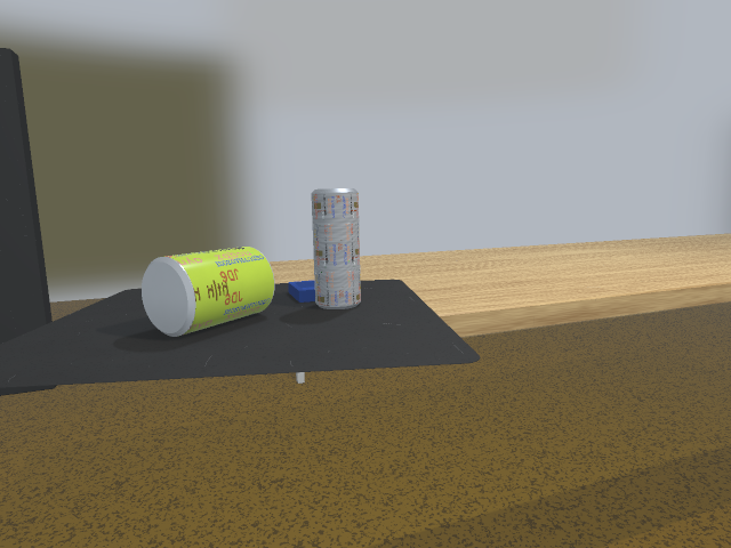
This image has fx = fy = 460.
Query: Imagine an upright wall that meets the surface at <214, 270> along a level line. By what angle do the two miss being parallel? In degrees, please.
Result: 38
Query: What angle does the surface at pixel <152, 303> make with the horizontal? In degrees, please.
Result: 90
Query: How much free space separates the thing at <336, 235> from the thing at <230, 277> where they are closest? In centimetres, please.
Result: 5.2
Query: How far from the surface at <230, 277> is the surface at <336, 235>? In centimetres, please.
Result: 12.5
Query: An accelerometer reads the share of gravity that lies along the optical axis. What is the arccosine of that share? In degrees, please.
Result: 81
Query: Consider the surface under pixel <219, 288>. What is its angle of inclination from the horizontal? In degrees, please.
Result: 80
